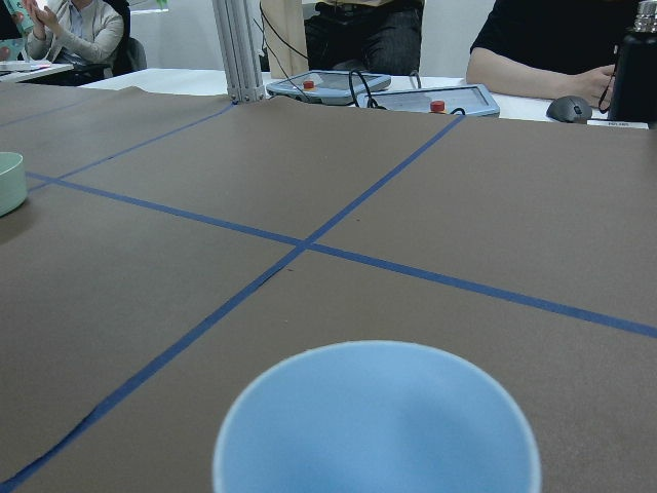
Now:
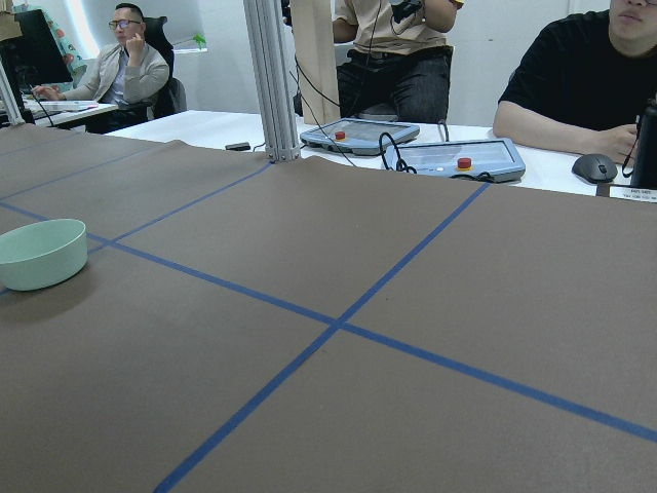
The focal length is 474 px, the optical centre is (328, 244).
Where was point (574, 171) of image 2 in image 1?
[549, 114]
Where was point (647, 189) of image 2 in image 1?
[624, 122]
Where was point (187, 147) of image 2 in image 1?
[143, 93]
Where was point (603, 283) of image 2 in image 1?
[587, 197]
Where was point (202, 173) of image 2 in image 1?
[159, 115]
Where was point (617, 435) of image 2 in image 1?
[612, 334]
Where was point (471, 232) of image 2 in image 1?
[447, 158]
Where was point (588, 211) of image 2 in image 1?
[568, 136]
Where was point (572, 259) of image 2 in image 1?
[554, 177]
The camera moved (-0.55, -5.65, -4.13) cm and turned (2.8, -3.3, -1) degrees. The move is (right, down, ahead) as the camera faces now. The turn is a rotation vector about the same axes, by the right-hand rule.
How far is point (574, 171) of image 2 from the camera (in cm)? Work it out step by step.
In image 1: (549, 114)
Lens distortion: small
With the camera's turn undone = (549, 114) rotated by (-2.8, 3.3, 1) degrees = (582, 139)
Parallax in y = 139 - 171 = -32 px
Pixels from centre = 139 - 244 = -105 px
Depth = (focal length · move down - pixels from centre · move ahead) / parallax = (474 · (-5.65) - (-105) · (-4.13)) / (-32) = (-2678.1 - 433.65) / (-32) = -3111.75 / (-32) = 97.2 cm
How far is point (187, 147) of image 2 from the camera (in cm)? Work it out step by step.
In image 1: (143, 93)
Lens distortion: small
With the camera's turn undone = (143, 93) rotated by (-2.8, 3.3, 1) degrees = (179, 118)
Parallax in y = 118 - 147 = -29 px
Pixels from centre = 118 - 244 = -126 px
Depth = (focal length · move down - pixels from centre · move ahead) / parallax = (474 · (-5.65) - (-126) · (-4.13)) / (-29) = (-2678.1 - 520.38) / (-29) = -3198.48 / (-29) = 110.3 cm
